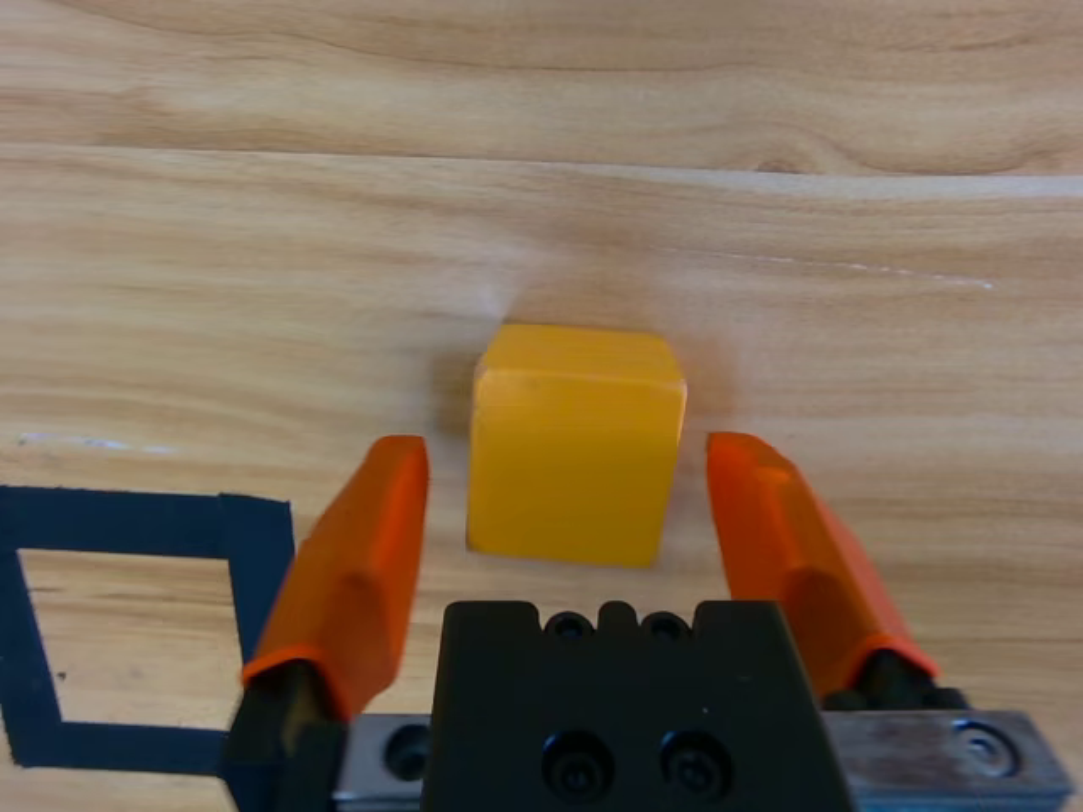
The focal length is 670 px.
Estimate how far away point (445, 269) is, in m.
0.154
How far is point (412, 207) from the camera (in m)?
0.150
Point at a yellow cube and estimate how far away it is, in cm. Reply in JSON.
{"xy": [577, 418], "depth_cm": 11.7}
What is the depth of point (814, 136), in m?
0.140
